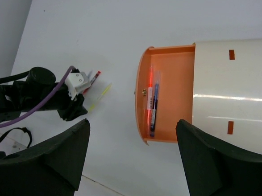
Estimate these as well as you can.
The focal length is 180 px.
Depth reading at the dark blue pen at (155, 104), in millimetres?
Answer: about 369 millimeters
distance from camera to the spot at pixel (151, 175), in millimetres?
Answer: about 531 millimeters
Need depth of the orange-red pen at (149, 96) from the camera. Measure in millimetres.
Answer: about 376 millimeters
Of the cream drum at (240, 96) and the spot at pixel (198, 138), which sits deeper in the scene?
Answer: the cream drum at (240, 96)
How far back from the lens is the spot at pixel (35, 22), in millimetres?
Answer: about 836 millimeters
